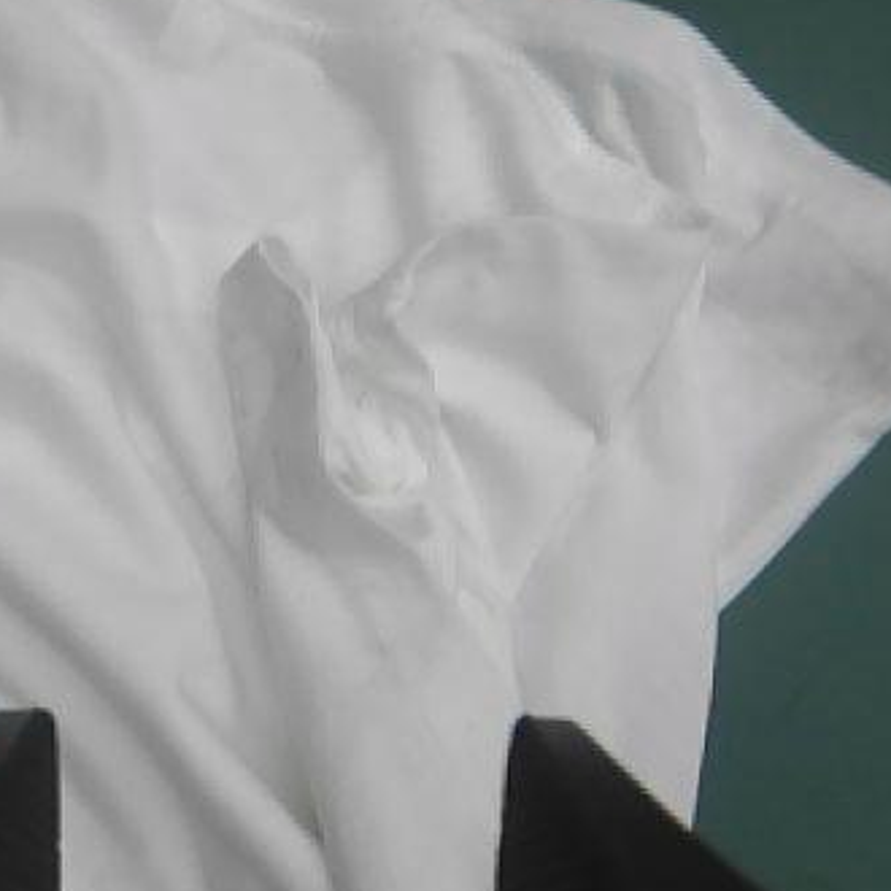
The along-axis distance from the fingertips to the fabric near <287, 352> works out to 0.224 m.
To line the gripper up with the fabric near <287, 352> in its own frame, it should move 0.004 m to the right and 0.021 m down.
